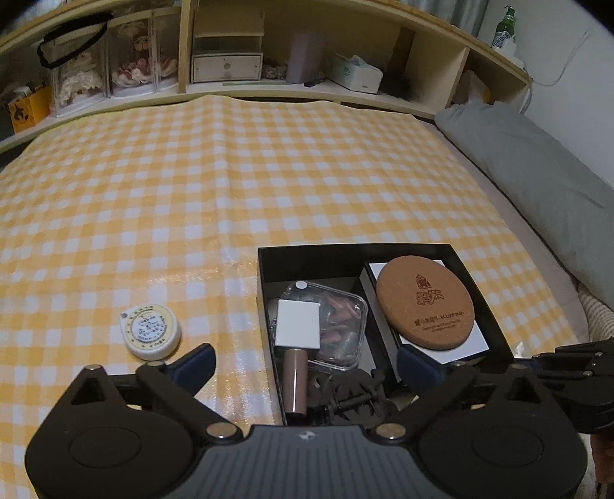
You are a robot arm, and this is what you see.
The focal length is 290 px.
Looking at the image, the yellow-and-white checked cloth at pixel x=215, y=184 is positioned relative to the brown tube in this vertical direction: up.
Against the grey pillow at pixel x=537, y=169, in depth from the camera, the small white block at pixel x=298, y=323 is closer.
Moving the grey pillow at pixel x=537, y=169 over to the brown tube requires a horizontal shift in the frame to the left.
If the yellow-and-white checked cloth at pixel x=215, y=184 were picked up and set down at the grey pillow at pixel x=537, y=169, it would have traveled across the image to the right.
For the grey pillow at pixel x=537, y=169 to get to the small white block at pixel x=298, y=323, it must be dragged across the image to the left.
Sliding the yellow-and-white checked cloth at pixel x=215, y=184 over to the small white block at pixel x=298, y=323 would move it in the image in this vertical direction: down.
